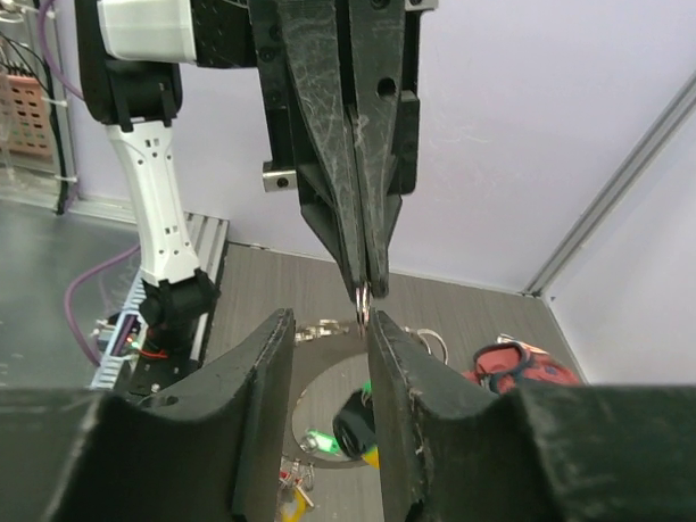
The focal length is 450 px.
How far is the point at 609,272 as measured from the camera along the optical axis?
0.88m

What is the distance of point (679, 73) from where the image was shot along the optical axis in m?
0.76

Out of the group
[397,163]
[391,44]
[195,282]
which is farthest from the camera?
[195,282]

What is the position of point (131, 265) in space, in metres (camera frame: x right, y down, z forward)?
(-0.368, 0.008, 0.747)

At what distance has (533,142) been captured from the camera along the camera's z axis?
825mm

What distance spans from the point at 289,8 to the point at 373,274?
10.4 cm

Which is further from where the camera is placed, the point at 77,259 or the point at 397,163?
the point at 77,259

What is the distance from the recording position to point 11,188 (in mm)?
797

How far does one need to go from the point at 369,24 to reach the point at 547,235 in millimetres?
906

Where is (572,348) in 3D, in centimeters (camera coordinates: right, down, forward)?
(46.7, 18.2, 93.3)

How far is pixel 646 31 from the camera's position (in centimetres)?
70.9

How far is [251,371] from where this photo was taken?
90 millimetres

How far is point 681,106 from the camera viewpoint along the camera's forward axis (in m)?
0.77

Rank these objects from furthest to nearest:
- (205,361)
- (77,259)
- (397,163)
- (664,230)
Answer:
(664,230) > (77,259) > (205,361) > (397,163)

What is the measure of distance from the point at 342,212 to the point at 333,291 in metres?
0.68

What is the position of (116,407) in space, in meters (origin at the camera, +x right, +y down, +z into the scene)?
(-0.019, 0.012, 0.037)

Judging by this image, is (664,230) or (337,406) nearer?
(337,406)

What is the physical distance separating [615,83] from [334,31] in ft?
2.55

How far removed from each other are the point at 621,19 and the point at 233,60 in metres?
0.68

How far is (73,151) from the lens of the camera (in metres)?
0.77

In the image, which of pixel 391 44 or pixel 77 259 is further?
pixel 77 259

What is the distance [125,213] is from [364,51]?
783 millimetres

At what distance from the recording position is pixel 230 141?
787mm
